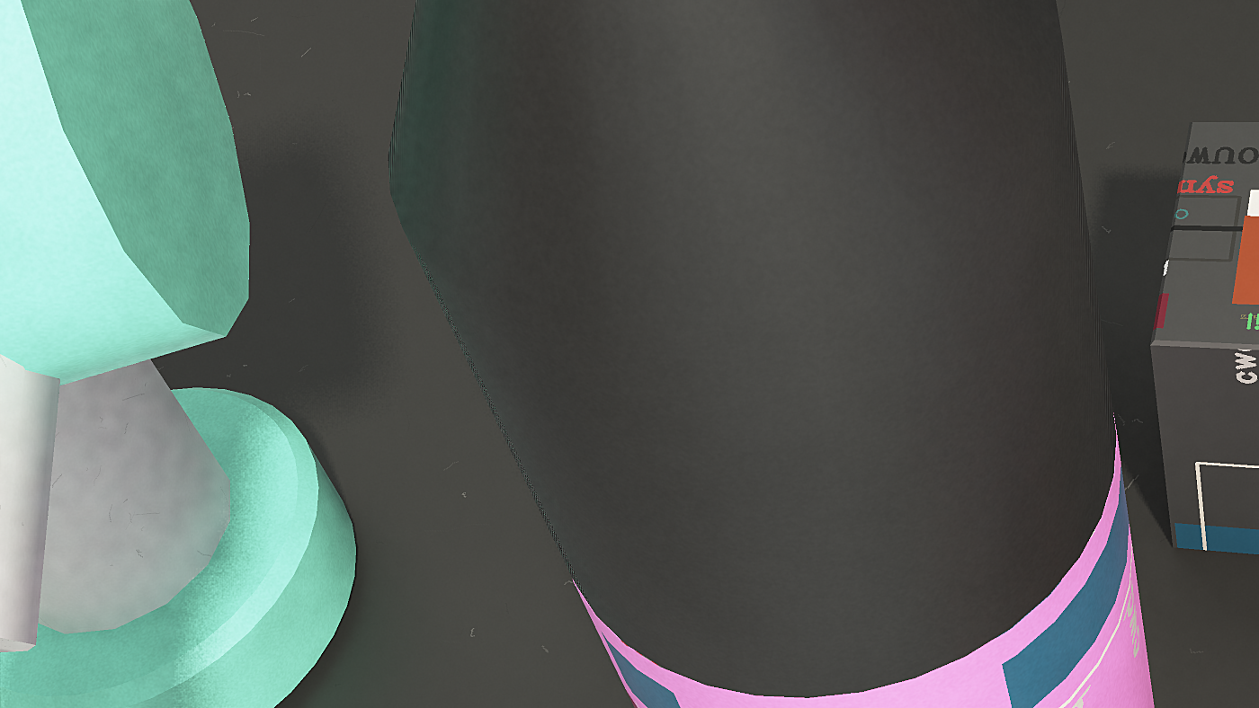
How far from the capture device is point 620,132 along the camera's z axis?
0.216 metres

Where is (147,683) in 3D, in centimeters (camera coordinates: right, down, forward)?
(-11.7, 8.0, 47.3)

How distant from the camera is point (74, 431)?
447 mm

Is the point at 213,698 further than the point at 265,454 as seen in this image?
No

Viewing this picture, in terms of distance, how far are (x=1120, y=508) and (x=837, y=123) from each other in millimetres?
107

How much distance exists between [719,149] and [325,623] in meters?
0.315

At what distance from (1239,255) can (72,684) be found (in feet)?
0.955

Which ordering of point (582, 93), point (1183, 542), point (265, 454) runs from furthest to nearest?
point (265, 454) > point (1183, 542) > point (582, 93)

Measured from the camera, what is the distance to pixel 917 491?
24.8 cm

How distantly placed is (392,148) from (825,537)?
0.075 m

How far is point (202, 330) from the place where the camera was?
27.6cm

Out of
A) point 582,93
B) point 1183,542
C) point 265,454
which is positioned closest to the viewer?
point 582,93

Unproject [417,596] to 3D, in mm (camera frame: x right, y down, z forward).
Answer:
(-56, 64, 513)

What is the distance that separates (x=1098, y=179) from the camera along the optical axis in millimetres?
550

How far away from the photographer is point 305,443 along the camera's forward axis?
0.517 meters

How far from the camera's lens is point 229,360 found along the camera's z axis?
1.955 feet

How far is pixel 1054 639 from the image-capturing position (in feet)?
0.934

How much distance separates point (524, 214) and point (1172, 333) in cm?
22.4

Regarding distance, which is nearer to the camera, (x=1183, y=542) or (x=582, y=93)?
(x=582, y=93)

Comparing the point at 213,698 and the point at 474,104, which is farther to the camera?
the point at 213,698

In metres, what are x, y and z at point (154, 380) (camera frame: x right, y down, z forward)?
(-0.115, 0.006, 0.475)

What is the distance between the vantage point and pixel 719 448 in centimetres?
23.7

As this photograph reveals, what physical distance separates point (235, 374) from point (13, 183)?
1.142 ft
